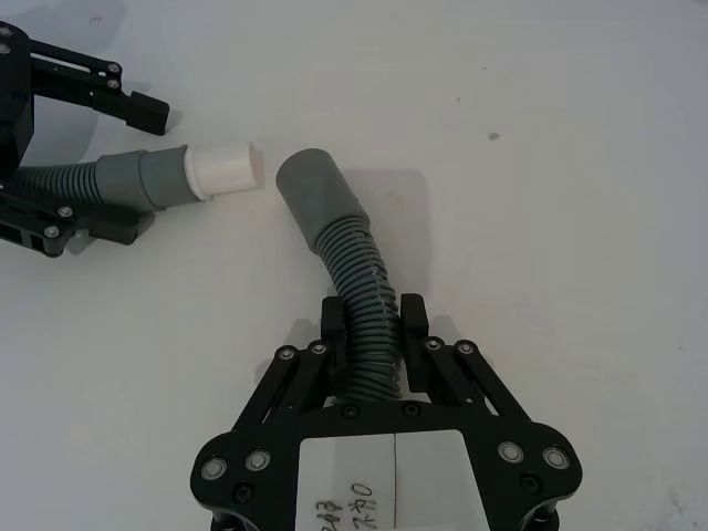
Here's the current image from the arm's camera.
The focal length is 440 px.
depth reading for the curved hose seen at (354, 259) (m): 0.165
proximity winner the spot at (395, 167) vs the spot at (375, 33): spot at (395, 167)
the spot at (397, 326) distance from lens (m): 0.161
